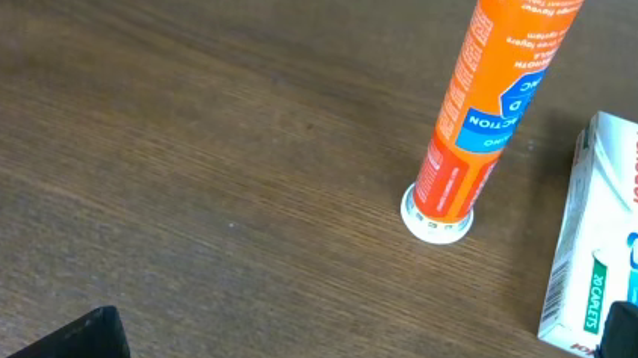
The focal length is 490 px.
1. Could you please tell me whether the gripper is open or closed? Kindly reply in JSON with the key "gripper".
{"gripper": "open"}
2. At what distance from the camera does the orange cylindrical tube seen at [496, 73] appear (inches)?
5.6 in
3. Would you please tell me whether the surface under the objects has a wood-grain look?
Yes, the surface is brown with a visible wood grain.
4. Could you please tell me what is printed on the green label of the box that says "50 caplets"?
It says 20 caplets, not 50.
